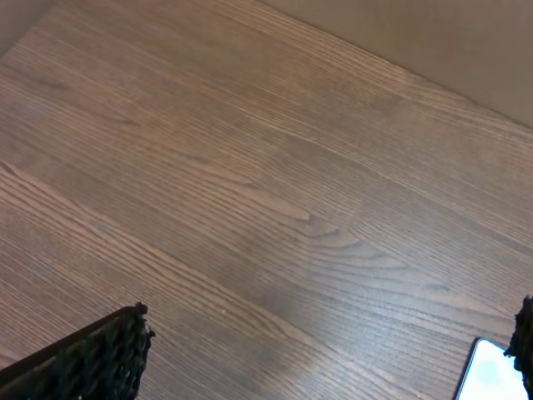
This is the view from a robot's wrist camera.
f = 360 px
If I want the fingers aimed exactly at the phone at 492,382, how do I shift them without going forward in centimeters? Format: JSON Count left and up as positive.

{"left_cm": -19.0, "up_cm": -28.0}

Along the approach vector, what's the offset from the TCP to the phone at 492,382 in centimeters? Format: JSON

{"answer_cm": 19.4}

